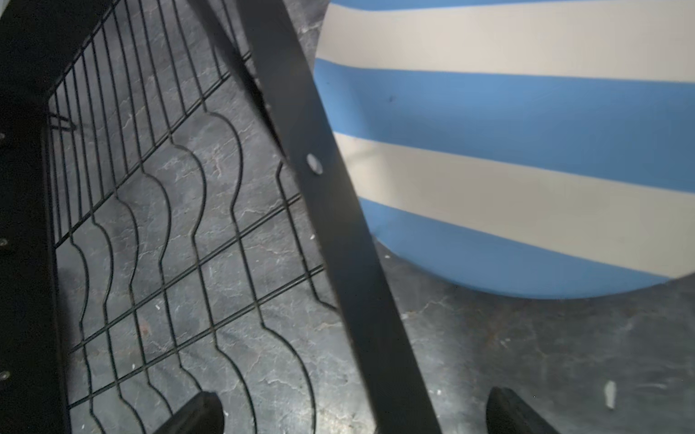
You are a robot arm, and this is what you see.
### Tell me the distance from the viewpoint to the point at [407, 11].
Approx. 16.0 cm

### Let me check the distance from the point at [614, 320] to the point at [510, 335].
Approx. 3.6 cm

### Guess how far the point at [510, 335] is from the lens.
Approx. 12.5 cm

### Find the depth of the point at [614, 320].
Approx. 11.0 cm

### Report the depth value at the point at [557, 167].
Approx. 12.1 cm

